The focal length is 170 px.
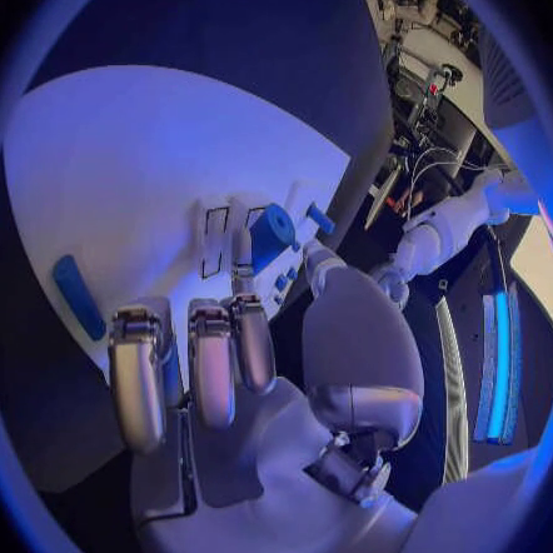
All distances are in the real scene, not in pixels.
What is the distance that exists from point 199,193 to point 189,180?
12 millimetres

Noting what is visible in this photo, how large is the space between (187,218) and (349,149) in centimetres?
27.7

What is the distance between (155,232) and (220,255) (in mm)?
59

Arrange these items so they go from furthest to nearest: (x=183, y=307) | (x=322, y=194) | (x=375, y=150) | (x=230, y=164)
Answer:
(x=375, y=150) > (x=322, y=194) > (x=183, y=307) > (x=230, y=164)

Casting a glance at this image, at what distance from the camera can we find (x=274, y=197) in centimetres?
17.1

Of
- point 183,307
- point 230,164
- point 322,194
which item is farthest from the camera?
point 322,194

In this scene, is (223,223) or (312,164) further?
(312,164)

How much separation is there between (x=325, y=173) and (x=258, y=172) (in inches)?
5.42

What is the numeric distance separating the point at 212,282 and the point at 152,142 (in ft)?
0.405

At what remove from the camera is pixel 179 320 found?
0.521 feet

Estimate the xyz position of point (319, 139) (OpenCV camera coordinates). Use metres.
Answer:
(0.051, -0.129, 0.170)

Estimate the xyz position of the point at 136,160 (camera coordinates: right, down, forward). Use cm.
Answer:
(-7.2, -4.9, 6.2)

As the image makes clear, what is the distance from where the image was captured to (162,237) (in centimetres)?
9.9

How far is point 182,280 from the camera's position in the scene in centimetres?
13.5

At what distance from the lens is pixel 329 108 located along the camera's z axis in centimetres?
15.0

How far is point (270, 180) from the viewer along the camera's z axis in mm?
153

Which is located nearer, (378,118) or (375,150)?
(378,118)

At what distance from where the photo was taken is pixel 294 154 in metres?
0.156

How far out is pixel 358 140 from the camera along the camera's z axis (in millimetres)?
255

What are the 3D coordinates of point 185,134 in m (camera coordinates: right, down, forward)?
(-0.051, -0.065, 0.075)

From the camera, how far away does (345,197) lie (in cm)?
38.0

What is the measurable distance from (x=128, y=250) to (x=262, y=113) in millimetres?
119
